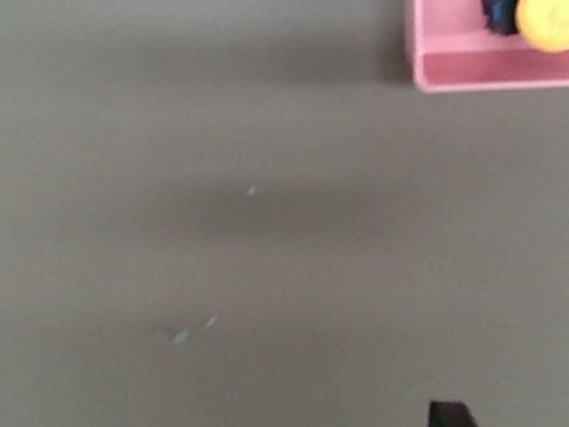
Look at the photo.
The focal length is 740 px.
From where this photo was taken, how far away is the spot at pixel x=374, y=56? 443 mm
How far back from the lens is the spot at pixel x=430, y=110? 455 mm
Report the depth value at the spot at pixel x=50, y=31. 433 mm
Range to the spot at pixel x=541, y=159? 468 mm
